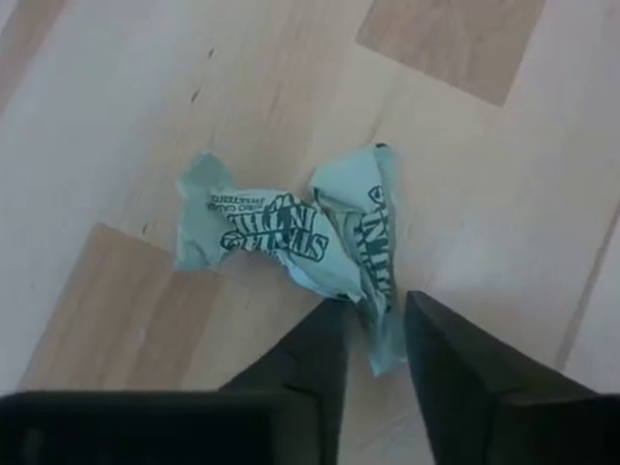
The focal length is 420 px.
[request] Estimate how far from the lens the spot at x=399, y=299 is.
[reply] 0.113 m
[request] How far off is the spot at x=364, y=74 from the spot at x=559, y=160?
[reply] 0.061 m
[request] Where along the depth axis is the spot at x=153, y=140, counting from the camera?
[reply] 0.116 m
[request] Report the depth value at the spot at x=364, y=74.
[reply] 0.118 m
[request] does the spot at x=559, y=160 exceed 0.06 m in distance from the camera
Return a boolean.
[reply] true
[request] Along the viewing direction, how far away is the spot at x=454, y=199?
[reply] 0.115 m
[request] At what distance from the camera does the spot at x=300, y=299 appear?
[reply] 0.114 m
[request] Depth estimate for the spot at x=402, y=248, please.
[reply] 0.114 m
